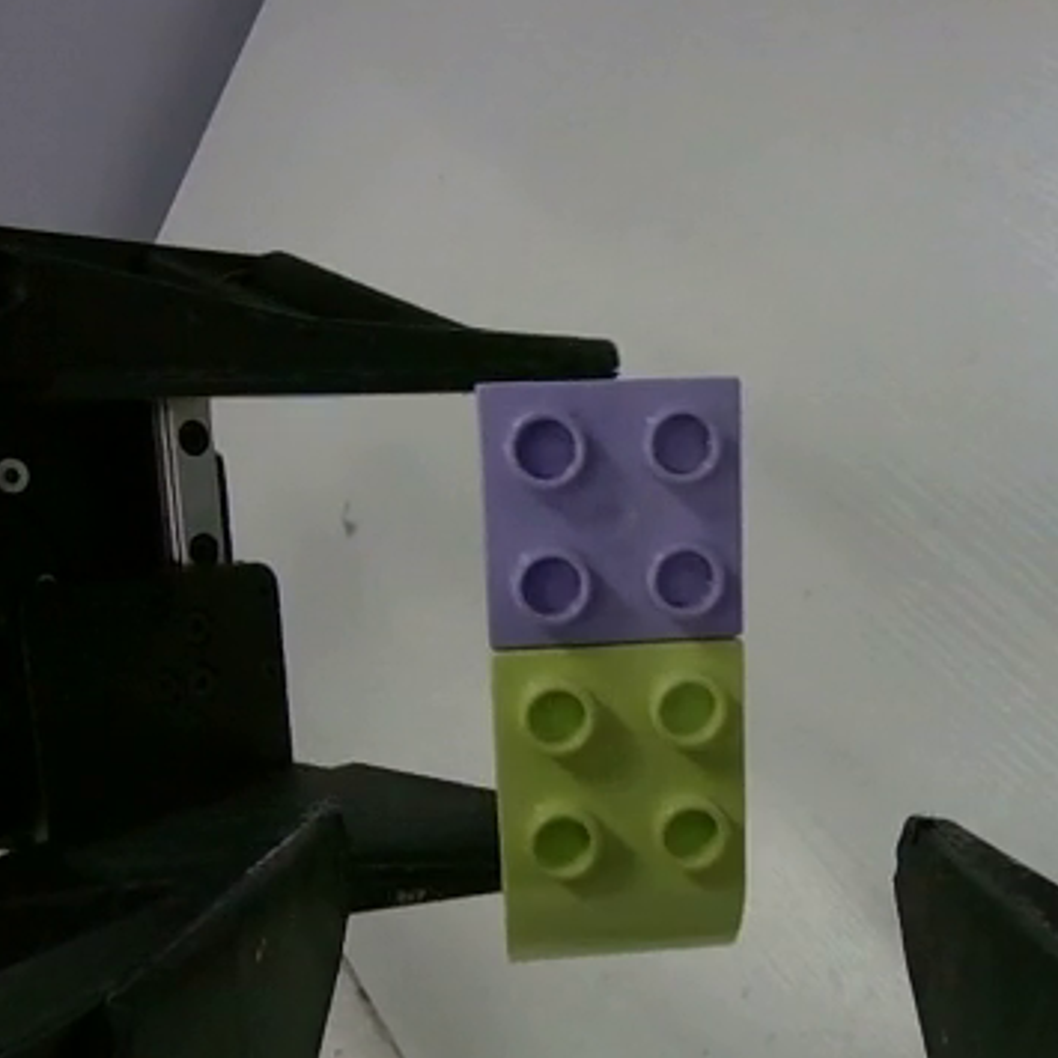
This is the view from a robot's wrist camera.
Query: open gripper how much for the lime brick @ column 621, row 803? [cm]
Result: 3.1 cm
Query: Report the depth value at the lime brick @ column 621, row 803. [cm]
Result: 14.9 cm
